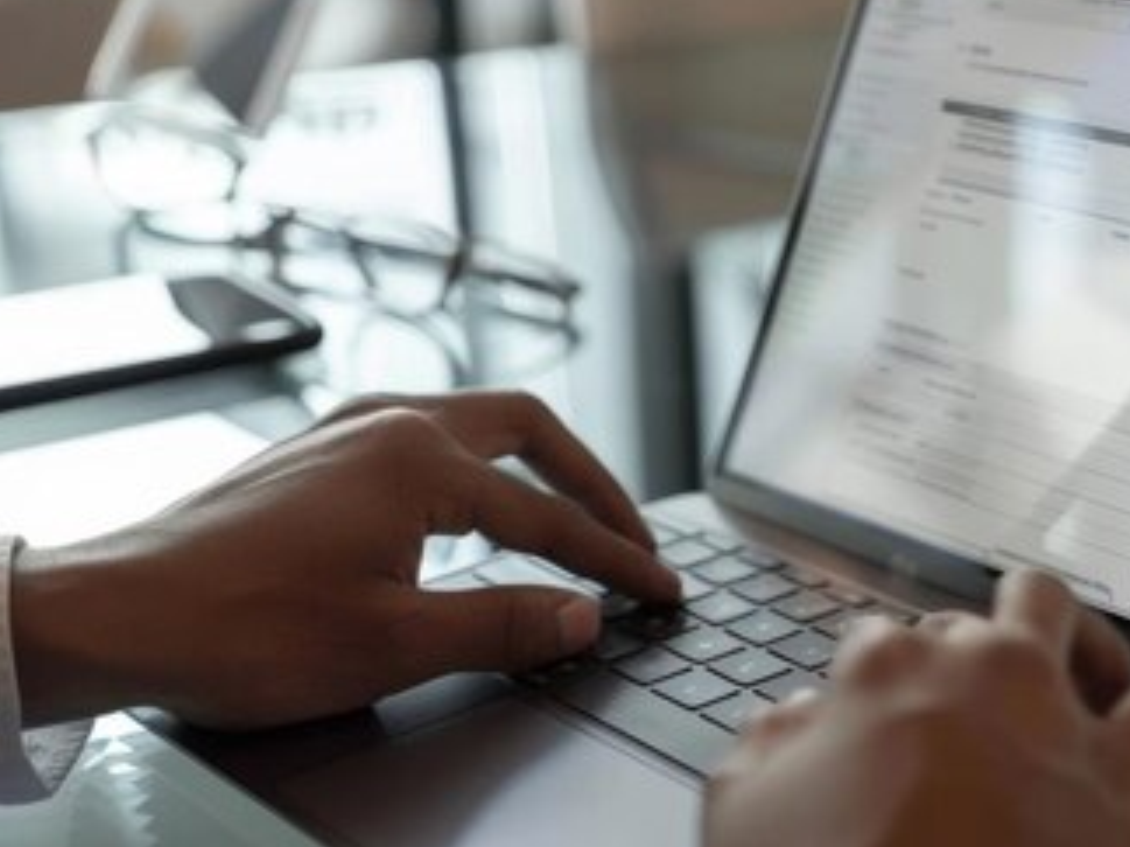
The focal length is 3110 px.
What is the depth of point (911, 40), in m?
1.007
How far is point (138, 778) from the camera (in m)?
0.856
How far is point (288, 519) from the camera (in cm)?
85.6
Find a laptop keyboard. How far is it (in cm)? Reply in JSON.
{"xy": [792, 652], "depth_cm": 88.8}
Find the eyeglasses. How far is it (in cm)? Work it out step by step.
Location: (309, 239)
Edges: (92, 155), (568, 316)
Size in pixels = sqrt((568 - 92)**2 + (316 - 155)**2) = 502 px
Actual size ~ 22.0 cm
Distance from the camera = focal length * actual size / size in pixels = 3110 * 22.0 / 502 = 136.3 cm
